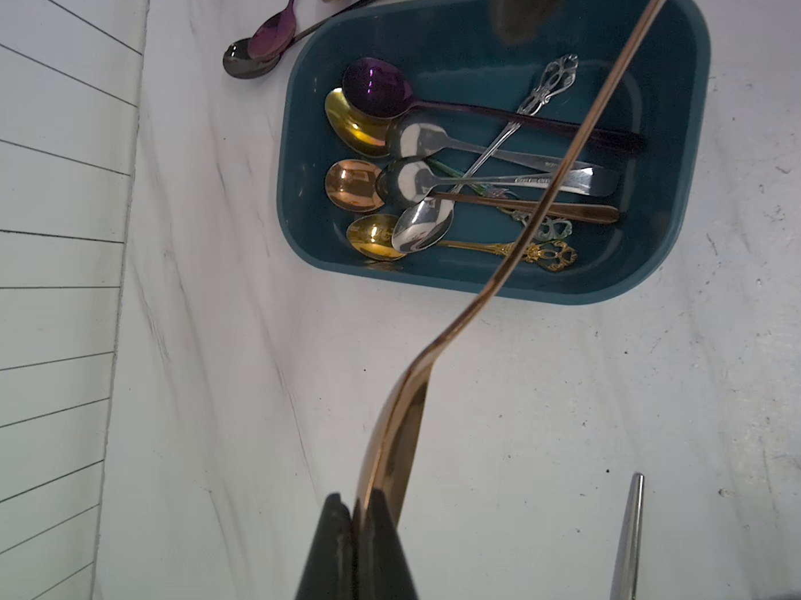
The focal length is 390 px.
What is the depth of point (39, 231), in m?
0.381
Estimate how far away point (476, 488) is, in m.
0.292
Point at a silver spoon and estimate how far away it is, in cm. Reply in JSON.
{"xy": [416, 137], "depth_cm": 28.2}
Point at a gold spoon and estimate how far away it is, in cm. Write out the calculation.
Pixel: (362, 132)
Edges: (325, 106), (387, 143)
Span in the image = √((387 − 325)² + (143 − 106)²) = 72 px
True span ≈ 5.3 cm
Distance = focal length × true span / span in the image = 390 × 5.3 / 72 = 28.7 cm
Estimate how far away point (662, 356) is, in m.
0.245
